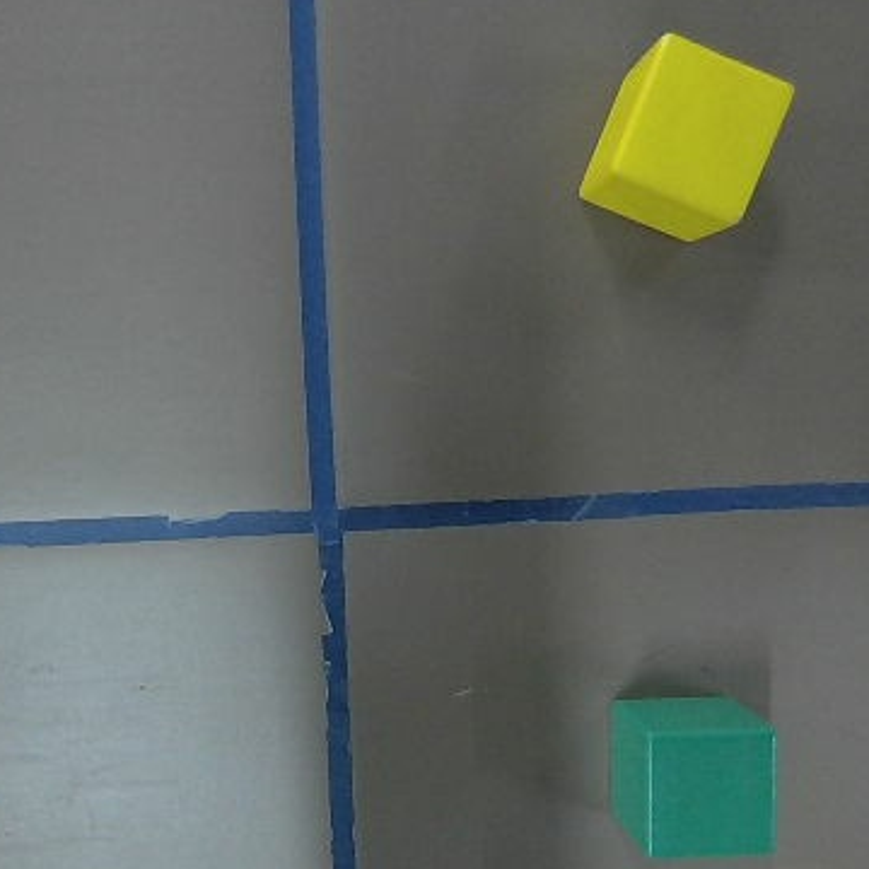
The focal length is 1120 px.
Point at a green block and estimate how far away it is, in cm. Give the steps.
Pixel: (691, 759)
Edges: (611, 777), (773, 777)
Apparent size = 773 - 611 = 162 px
True size: about 6.1 cm
Distance = focal length * true size / apparent size = 1120 * 6.1 / 162 = 42.2 cm
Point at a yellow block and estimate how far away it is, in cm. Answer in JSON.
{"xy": [686, 143], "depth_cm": 38.4}
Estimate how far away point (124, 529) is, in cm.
44.7
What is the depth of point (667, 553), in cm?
45.3
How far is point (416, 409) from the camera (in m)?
0.443
